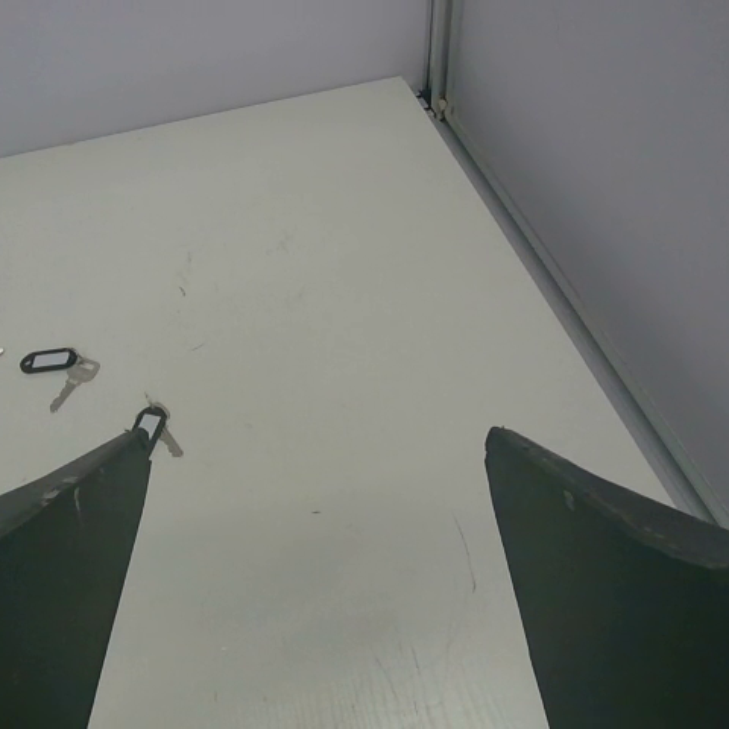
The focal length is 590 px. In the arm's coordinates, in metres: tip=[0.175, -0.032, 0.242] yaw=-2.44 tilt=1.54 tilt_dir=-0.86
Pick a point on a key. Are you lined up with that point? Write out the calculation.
Key: at (84, 371)
Spot straight below the gripper: (355, 654)
Offset right in the image ≈ -0.212 m
Offset up in the image ≈ 0.213 m
Image right, in the arm's axes = (cos(yaw), sin(yaw)) = (cos(-2.44), sin(-2.44)) = (-0.764, -0.645)
Image up, in the arm's axes = (-sin(yaw), cos(yaw)) = (0.645, -0.764)
Move = offset right * image right + offset up * image up = -0.212 * (-0.764, -0.645) + 0.213 * (0.645, -0.764) = (0.299, -0.026) m
Goal = tip + move = (0.175, -0.032) + (0.299, -0.026) = (0.474, -0.058) m
Length of the move = sqrt(0.299^2 + (-0.026)^2) = 0.300 m
Lined up (within 0.02 m)? 0.300 >= 0.02, so no
